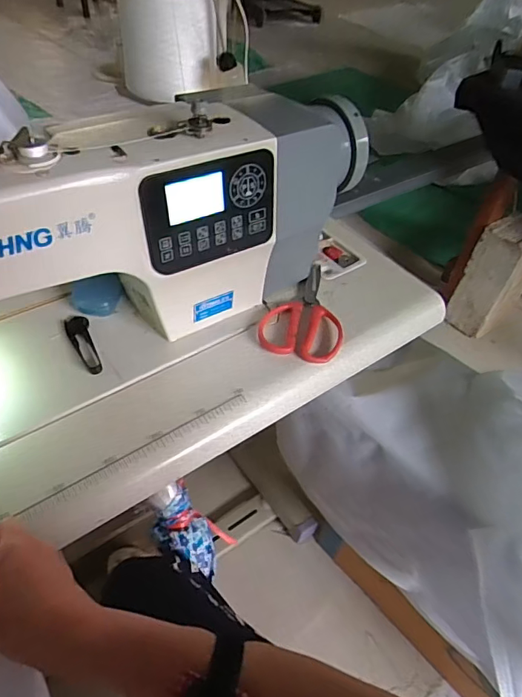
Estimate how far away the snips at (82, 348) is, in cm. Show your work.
Edge pixels: (74, 315), (93, 375)
Physical size across the view ≈ 7.4 cm
Size in the image = sqrt((93 - 74)^2 + (375 - 315)^2) = 63 px
Focal length ≈ 480 px
Distance = focal length * physical size / size in the image = 480 * 7.4 / 63 = 56.4 cm
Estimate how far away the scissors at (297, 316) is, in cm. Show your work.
Edge pixels: (321, 273), (257, 338)
Physical size across the view ≈ 12.1 cm
Size in the image = sqrt((321 - 257)^2 + (338 - 273)^2) = 91 px
Distance = focal length * physical size / size in the image = 480 * 12.1 / 91 = 63.8 cm
